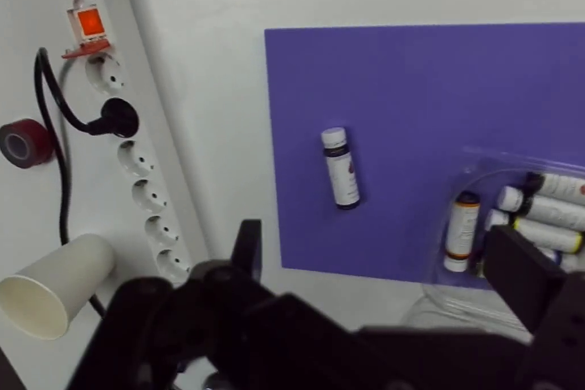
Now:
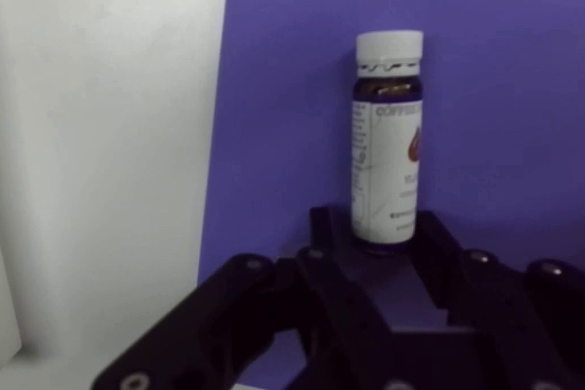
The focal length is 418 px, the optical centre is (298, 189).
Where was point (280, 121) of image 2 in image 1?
[303, 161]
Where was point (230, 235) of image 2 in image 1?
[291, 208]
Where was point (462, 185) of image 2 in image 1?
[379, 177]
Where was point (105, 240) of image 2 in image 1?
[242, 216]
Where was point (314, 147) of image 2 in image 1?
[318, 170]
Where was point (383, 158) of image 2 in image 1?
[339, 174]
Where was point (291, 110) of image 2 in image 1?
[306, 157]
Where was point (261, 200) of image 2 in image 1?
[301, 192]
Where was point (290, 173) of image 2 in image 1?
[311, 181]
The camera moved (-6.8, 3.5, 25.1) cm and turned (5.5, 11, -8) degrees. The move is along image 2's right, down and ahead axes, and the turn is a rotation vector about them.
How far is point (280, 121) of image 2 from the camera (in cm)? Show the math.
Match in image 1: (303, 161)
Lens distortion: small
Corrected for the turn = (303, 161) rotated by (-5.5, -11, 8) degrees = (223, 196)
Disparity in y = 196 - 121 = 75 px
Pixels from centre = 196 - 189 = 7 px
Depth = (focal length · move down - pixels from centre · move ahead) / disparity = (418 · 3.5 - 7 · 25.1) / 75 = (1463 - 175.7) / 75 = 1287.3 / 75 = 17.2 cm
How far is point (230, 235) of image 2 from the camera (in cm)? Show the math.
Match in image 1: (291, 208)
Lens distortion: small
Corrected for the turn = (291, 208) rotated by (-5.5, -11, 8) degrees = (204, 242)
Disparity in x = 204 - 230 = -26 px
Pixels from centre = 204 - 298 = -94 px
Depth = (focal length · move right - pixels from centre · move ahead) / disparity = (418 · (-6.8) - (-94) · 25.1) / (-26) = (-2842.4 - (-2359.4)) / (-26) = -483 / (-26) = 18.6 cm
